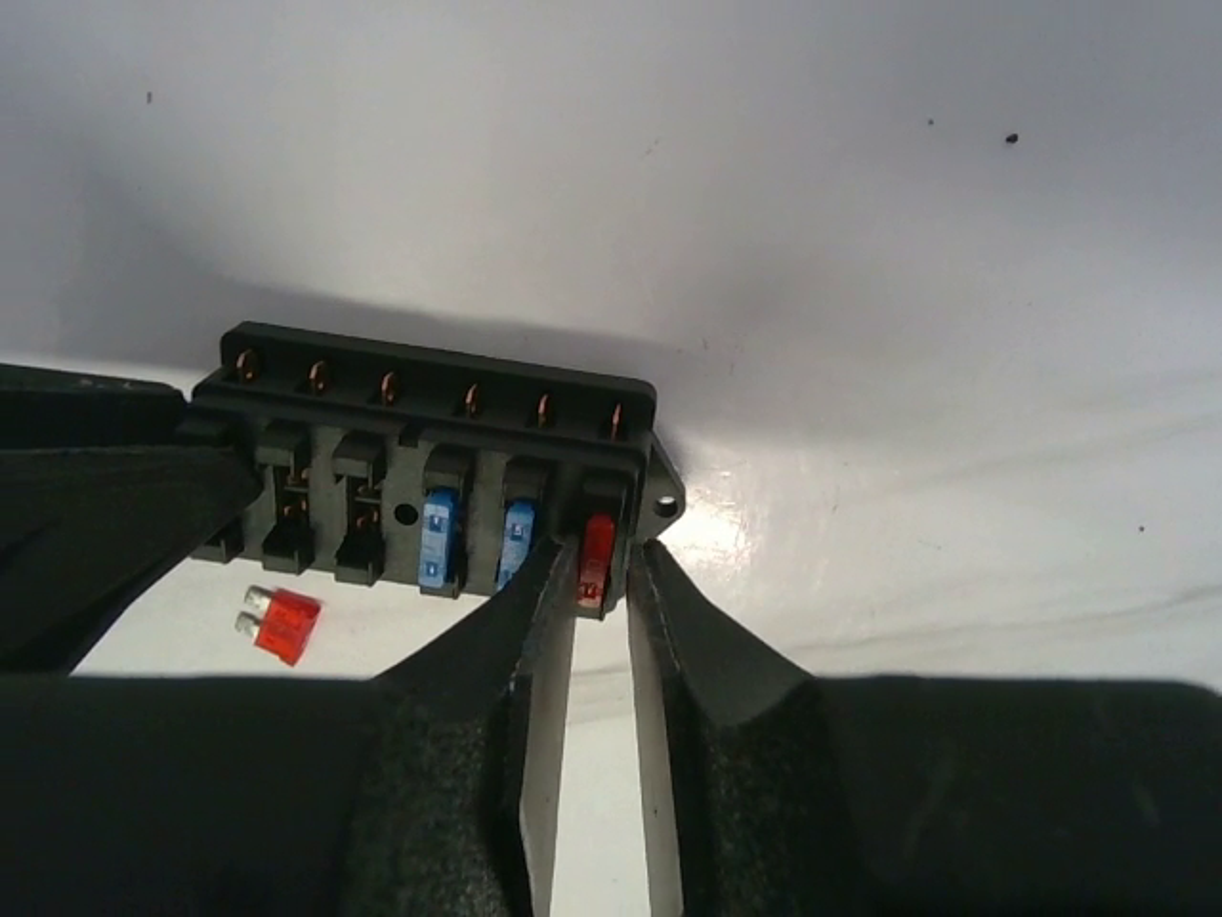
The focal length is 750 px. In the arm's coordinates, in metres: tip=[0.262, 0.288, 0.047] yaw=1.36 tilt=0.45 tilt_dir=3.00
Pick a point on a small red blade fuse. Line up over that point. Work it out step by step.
Small red blade fuse: pixel (598, 549)
Going straight down, the gripper lands at: (588, 552)
Error right in the image ~ 0.003 m
Error up in the image ~ 0.001 m
Image right, in the arm's axes = (cos(yaw), sin(yaw)) = (cos(1.36), sin(1.36)) = (0.209, 0.978)
Image up, in the arm's axes = (-sin(yaw), cos(yaw)) = (-0.978, 0.209)
Move = error right * image right + error up * image up = 0.003 * (0.209, 0.978) + 0.001 * (-0.978, 0.209) = (0.000, 0.003) m
New position = tip + move = (0.262, 0.288) + (0.000, 0.003) = (0.262, 0.291) m
Distance to move = sqrt(0.000**2 + 0.003**2) = 0.003 m
Lined up before moving (within 0.02 m)? 0.003 < 0.02, so yes
